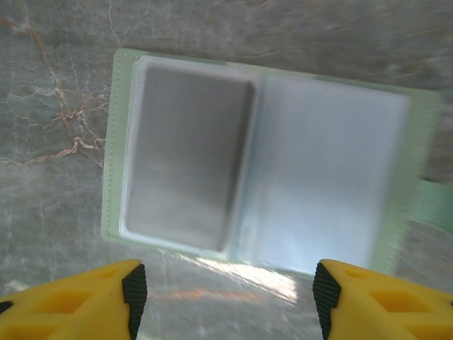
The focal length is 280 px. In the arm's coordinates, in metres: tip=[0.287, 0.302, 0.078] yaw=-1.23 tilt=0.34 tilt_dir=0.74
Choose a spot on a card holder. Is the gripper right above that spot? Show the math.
Card holder: pixel (265, 163)
Spot straight below the gripper: (244, 218)
Offset right in the picture ~ 0.012 m
Offset up in the picture ~ 0.030 m
Picture right, in the arm's axes = (cos(yaw), sin(yaw)) = (cos(-1.23), sin(-1.23)) = (0.334, -0.942)
Picture up, in the arm's axes = (-sin(yaw), cos(yaw)) = (0.942, 0.334)
Move = offset right * picture right + offset up * picture up = 0.012 * (0.334, -0.942) + 0.030 * (0.942, 0.334) = (0.032, -0.001) m
Goal = tip + move = (0.287, 0.302) + (0.032, -0.001) = (0.319, 0.301) m
Length of the move = sqrt(0.032**2 + (-0.001)**2) = 0.032 m
Lined up (within 0.02 m)? 0.032 >= 0.02, so no
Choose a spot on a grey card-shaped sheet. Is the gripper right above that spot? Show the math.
Grey card-shaped sheet: pixel (185, 152)
Spot straight below the gripper: (244, 218)
Offset right in the picture ~ -0.031 m
Offset up in the picture ~ 0.035 m
Picture right, in the arm's axes = (cos(yaw), sin(yaw)) = (cos(-1.23), sin(-1.23)) = (0.334, -0.942)
Picture up, in the arm's axes = (-sin(yaw), cos(yaw)) = (0.942, 0.334)
Move = offset right * picture right + offset up * picture up = -0.031 * (0.334, -0.942) + 0.035 * (0.942, 0.334) = (0.023, 0.041) m
Goal = tip + move = (0.287, 0.302) + (0.023, 0.041) = (0.310, 0.343) m
Length of the move = sqrt(0.023**2 + 0.041**2) = 0.047 m
Lined up (within 0.02 m)? 0.047 >= 0.02, so no
